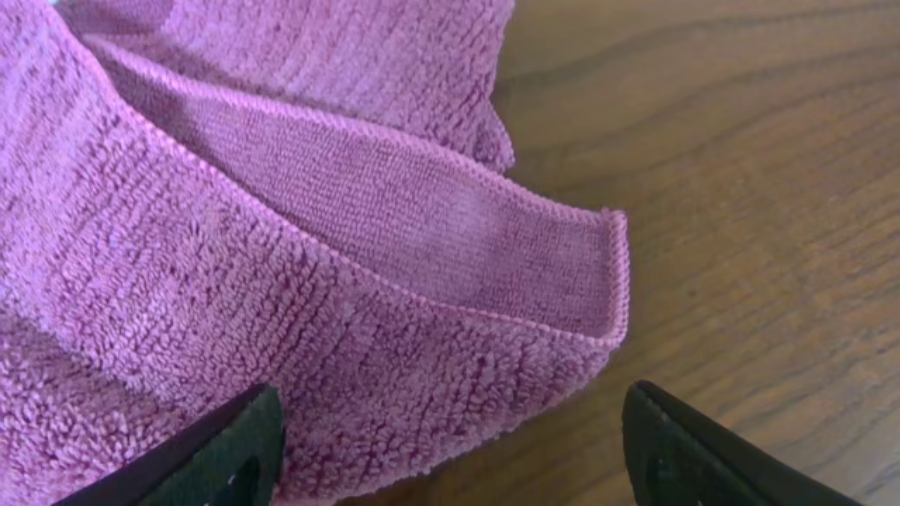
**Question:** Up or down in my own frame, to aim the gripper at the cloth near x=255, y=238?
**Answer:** up

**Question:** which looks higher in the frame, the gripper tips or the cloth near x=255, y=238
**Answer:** the cloth near x=255, y=238

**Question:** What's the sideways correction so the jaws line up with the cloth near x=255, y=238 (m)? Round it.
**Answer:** left: 0.05

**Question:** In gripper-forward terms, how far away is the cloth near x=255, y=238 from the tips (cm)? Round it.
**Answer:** 3

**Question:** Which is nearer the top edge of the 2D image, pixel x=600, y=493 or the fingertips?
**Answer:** the fingertips

